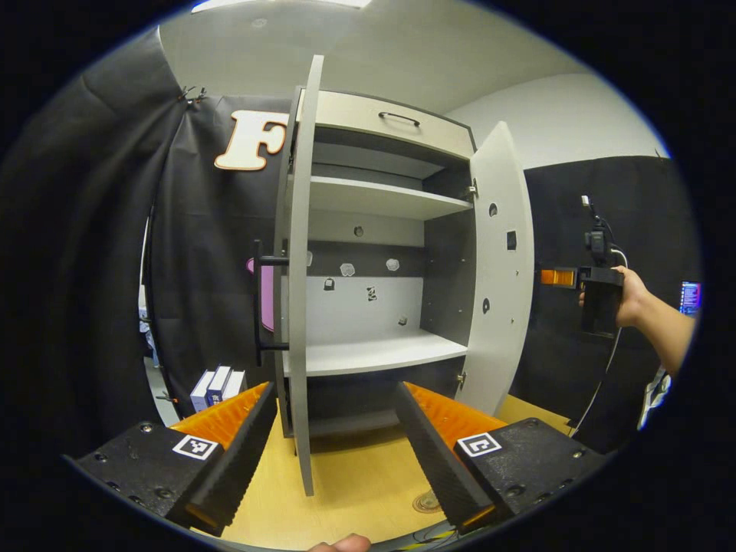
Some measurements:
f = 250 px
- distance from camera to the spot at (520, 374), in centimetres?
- 89.9 cm.
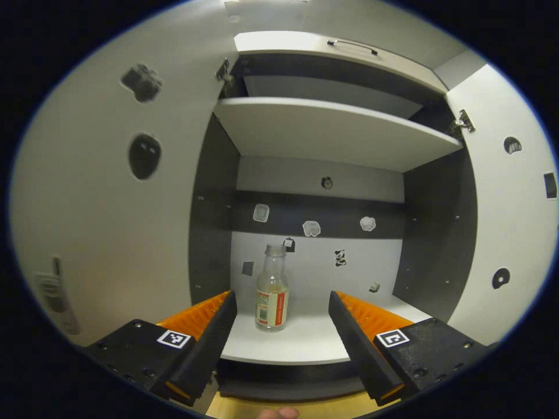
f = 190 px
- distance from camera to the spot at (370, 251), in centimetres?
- 44.1 cm.
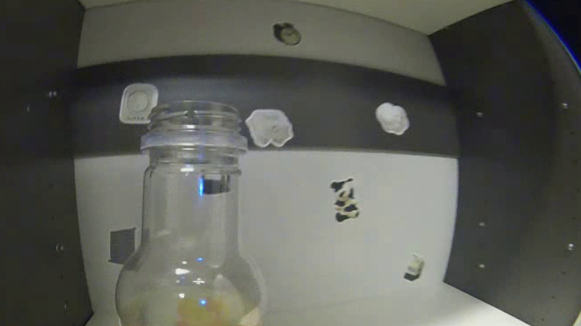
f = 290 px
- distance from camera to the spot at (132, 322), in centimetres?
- 7.4 cm.
